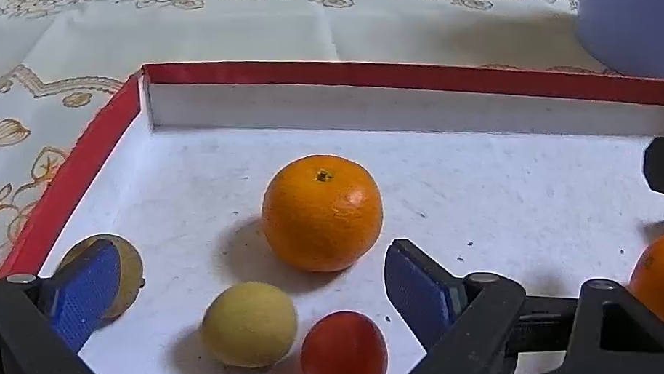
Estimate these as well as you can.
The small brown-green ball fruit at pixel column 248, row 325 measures 28 mm across.
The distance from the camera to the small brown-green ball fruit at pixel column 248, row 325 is 150 mm.
